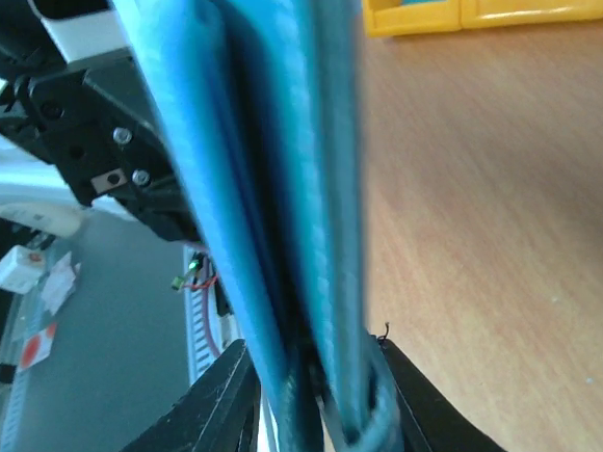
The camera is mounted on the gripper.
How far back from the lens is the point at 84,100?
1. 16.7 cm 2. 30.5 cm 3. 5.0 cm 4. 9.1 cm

1. 16.7 cm

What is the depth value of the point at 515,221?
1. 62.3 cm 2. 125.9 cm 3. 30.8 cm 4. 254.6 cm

3. 30.8 cm

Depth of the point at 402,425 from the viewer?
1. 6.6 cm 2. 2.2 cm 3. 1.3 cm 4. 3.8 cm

1. 6.6 cm

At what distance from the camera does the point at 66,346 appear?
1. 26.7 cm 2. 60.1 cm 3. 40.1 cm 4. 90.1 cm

2. 60.1 cm

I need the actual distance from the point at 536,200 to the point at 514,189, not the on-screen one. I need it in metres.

0.020 m

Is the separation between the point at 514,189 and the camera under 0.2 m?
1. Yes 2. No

2. No

